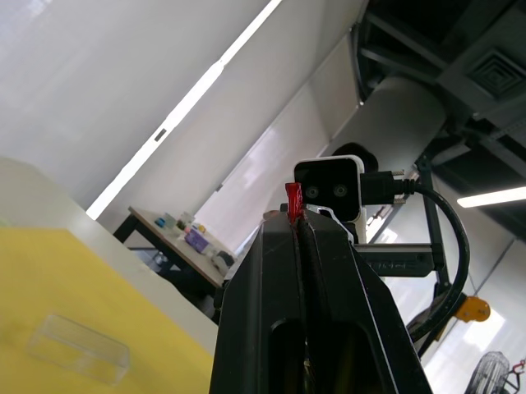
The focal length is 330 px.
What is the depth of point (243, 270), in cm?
7.1
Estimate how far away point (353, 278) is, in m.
0.064
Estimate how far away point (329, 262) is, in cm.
6.8
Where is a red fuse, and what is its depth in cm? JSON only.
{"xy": [293, 199], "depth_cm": 9.6}
